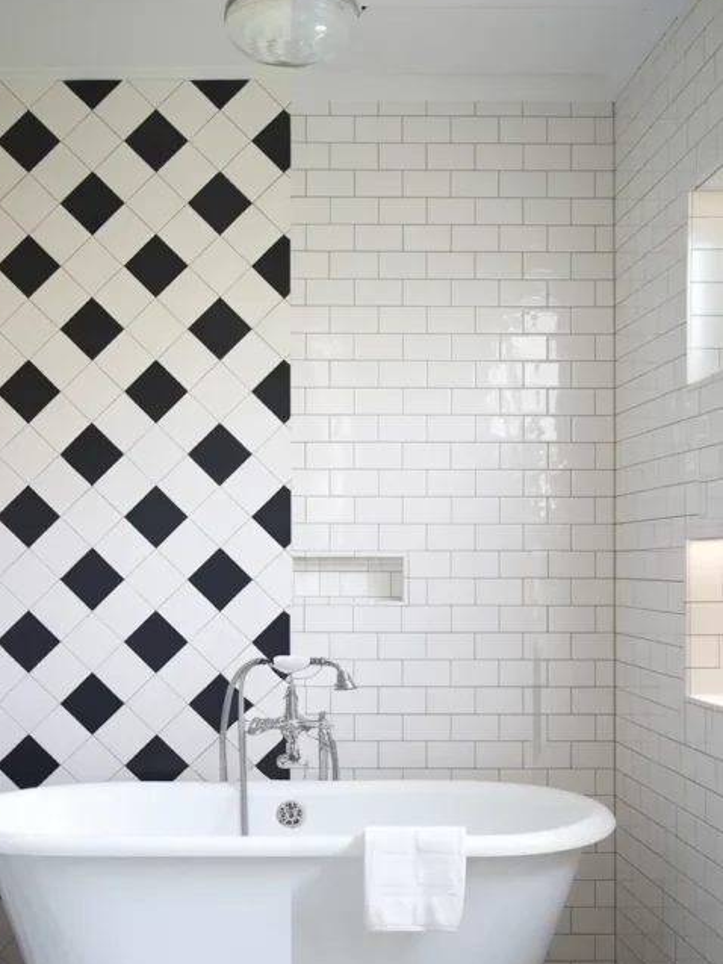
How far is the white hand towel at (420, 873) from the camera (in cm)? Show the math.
Endpoints: (414, 826), (414, 933)
Actual size ≈ 24.7 cm
Size in pixels = 933 − 826 = 107 px
Focal length ≈ 1160 px
Distance = focal length × actual size ÷ size in pixels = 1160 × 24.7 ÷ 107 = 267.8 cm
